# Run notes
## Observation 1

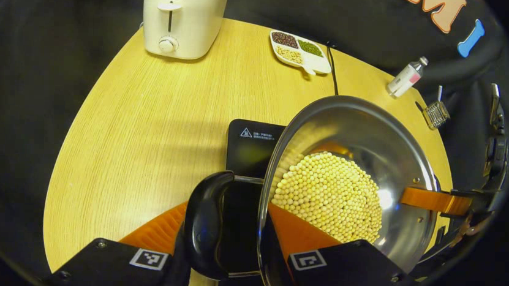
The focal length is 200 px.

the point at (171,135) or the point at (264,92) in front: the point at (171,135)
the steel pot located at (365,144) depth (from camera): 220 mm
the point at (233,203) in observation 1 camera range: 174 mm
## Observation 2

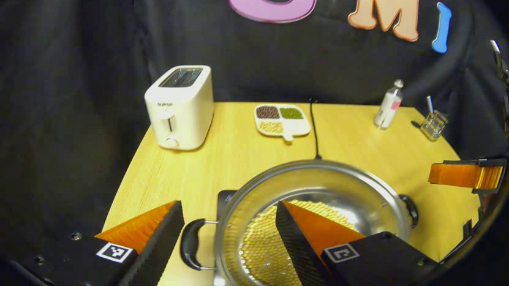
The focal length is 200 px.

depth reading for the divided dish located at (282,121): 558 mm
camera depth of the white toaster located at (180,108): 375 mm
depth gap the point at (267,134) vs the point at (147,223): 414 mm
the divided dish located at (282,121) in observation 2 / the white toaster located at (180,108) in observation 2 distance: 297 mm
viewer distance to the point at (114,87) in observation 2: 440 mm
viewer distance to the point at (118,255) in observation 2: 56 mm
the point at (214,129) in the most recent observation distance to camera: 531 mm
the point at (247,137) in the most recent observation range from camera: 515 mm
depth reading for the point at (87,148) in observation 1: 191 mm
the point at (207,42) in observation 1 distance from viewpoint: 300 mm
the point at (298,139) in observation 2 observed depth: 522 mm
